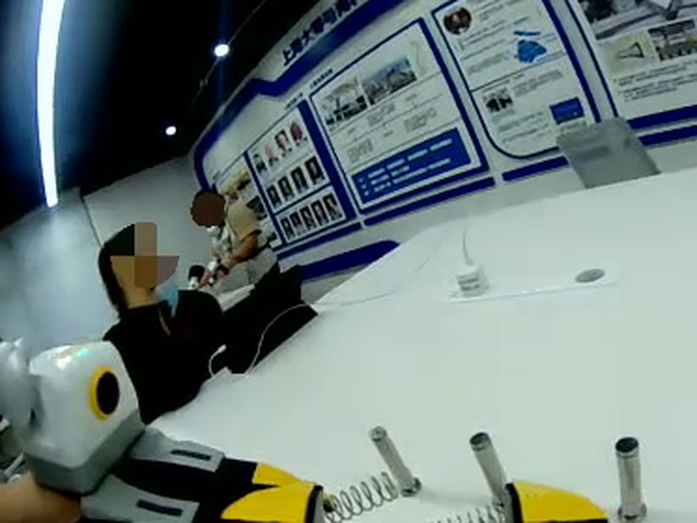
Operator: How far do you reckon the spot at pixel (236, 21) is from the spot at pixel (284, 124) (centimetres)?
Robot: 112.1
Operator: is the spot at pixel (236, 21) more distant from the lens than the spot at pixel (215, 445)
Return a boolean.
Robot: true
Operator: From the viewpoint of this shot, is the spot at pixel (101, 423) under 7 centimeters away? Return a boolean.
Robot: false
